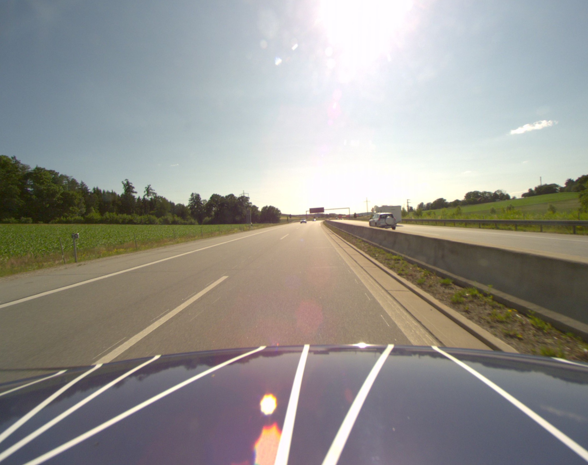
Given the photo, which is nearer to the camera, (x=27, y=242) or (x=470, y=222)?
(x=470, y=222)

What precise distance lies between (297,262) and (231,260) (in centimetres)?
292

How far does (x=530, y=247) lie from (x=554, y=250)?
795mm

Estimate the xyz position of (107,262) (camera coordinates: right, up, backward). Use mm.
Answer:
(-8043, -1261, -11358)

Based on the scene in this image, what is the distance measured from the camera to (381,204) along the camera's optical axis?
3485 centimetres

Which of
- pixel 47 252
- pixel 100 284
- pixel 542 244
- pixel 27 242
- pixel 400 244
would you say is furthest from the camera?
pixel 27 242

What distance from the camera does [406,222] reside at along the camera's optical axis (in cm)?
1821

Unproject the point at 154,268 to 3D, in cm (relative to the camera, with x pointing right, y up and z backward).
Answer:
(-500, -127, -937)

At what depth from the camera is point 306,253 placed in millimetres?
11558

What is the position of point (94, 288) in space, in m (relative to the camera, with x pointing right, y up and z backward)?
(-5.16, -1.44, -6.84)

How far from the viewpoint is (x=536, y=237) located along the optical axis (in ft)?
43.1

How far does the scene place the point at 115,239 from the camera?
126 feet

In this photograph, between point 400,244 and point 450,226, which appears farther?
point 450,226

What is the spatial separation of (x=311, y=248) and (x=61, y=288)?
30.7 ft

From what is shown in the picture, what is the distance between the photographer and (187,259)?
36.9 ft

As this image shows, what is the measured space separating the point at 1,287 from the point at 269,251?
345 inches

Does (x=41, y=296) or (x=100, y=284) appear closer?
(x=41, y=296)

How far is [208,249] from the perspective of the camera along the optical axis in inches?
569

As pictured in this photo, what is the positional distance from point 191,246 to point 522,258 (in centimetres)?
1627

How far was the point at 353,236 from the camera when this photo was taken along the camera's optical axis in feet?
56.9

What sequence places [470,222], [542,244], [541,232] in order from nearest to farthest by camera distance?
1. [542,244]
2. [541,232]
3. [470,222]

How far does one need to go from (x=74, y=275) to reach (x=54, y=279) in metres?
0.52

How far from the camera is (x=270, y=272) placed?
305 inches
